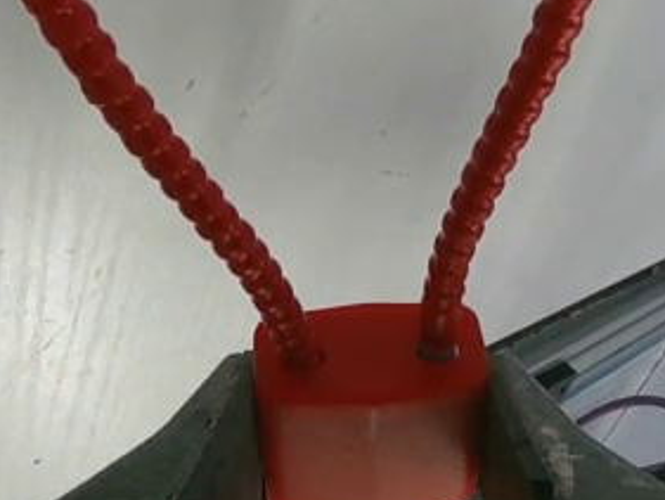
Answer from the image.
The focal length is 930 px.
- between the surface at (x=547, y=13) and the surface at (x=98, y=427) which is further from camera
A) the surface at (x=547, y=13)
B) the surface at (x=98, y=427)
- B) the surface at (x=98, y=427)
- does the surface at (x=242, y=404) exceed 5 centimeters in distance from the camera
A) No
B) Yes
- B) Yes
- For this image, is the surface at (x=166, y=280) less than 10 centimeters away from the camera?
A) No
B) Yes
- A) No
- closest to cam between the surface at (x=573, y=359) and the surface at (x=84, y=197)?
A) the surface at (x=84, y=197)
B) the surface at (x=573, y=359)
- A) the surface at (x=84, y=197)
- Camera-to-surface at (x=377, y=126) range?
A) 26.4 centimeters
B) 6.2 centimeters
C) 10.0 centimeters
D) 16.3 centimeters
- A) 26.4 centimeters
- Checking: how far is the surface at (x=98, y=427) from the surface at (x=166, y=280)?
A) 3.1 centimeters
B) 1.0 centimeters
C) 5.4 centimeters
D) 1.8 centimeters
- C) 5.4 centimeters
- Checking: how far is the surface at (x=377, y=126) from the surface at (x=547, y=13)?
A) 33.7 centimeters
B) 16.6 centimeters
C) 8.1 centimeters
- B) 16.6 centimeters
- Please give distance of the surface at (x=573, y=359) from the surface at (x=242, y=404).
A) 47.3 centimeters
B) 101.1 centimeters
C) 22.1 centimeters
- A) 47.3 centimeters
